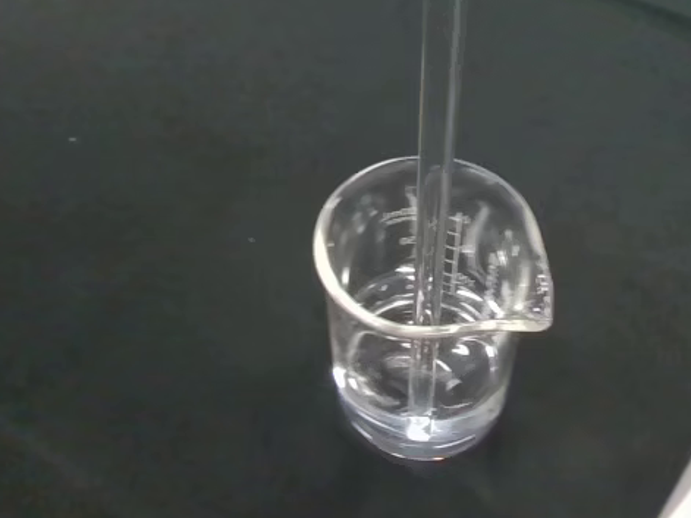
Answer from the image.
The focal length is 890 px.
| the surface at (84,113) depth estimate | 44.1 centimetres. |
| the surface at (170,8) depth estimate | 48.6 centimetres. |
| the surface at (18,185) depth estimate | 41.5 centimetres. |
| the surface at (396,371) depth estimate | 27.5 centimetres. |
